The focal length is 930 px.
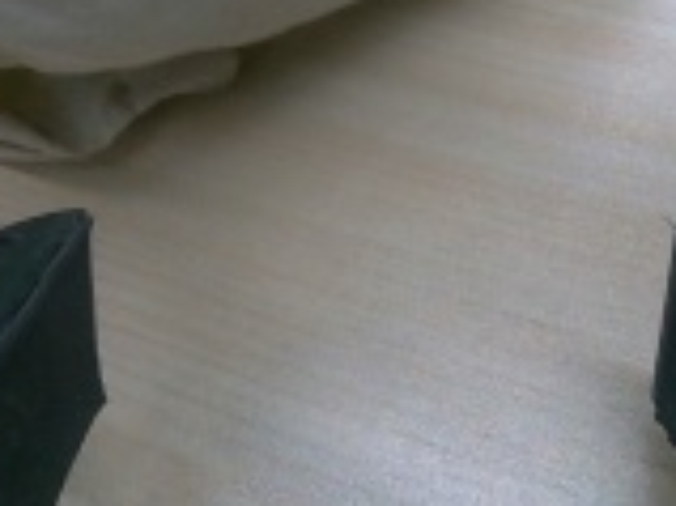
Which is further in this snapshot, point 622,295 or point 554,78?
point 554,78

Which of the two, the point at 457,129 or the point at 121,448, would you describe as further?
the point at 457,129

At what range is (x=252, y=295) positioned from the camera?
13.0 cm

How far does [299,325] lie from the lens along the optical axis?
126 mm

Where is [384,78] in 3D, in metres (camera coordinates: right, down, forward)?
(0.007, -0.028, 0.149)

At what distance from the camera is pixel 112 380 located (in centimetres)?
12.5

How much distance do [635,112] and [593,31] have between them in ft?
0.06

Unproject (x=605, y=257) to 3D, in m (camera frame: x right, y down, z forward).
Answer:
(0.036, 0.000, 0.127)

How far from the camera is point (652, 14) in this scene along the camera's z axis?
0.15m

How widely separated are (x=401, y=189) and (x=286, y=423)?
0.04m

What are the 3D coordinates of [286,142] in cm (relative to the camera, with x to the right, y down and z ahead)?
(-0.8, -1.7, 14.4)

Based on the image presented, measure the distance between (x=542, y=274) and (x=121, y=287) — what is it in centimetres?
5.9

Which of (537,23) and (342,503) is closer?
(342,503)

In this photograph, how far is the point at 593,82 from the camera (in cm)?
14.3

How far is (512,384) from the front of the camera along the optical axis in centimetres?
11.9

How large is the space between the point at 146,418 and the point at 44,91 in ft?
0.20

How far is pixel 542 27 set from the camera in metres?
0.15

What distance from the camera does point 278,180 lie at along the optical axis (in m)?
0.14

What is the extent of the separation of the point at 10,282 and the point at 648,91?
101 millimetres

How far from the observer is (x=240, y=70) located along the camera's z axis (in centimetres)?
15.3
